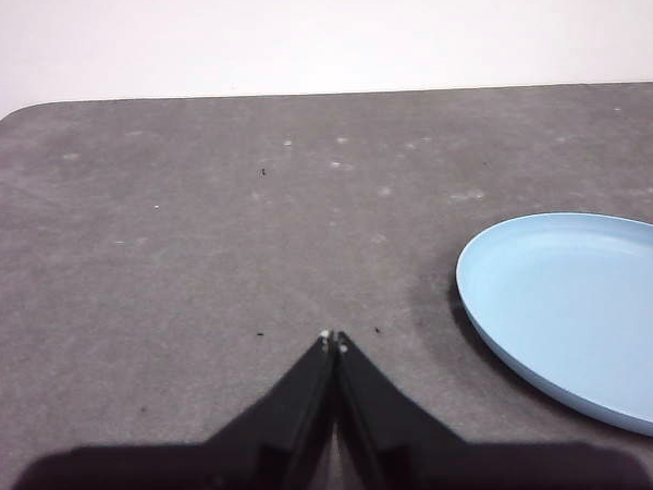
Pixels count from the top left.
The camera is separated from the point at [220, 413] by 26 cm.
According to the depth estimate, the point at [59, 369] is 28 cm from the camera.
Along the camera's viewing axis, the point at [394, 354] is 29 cm out.
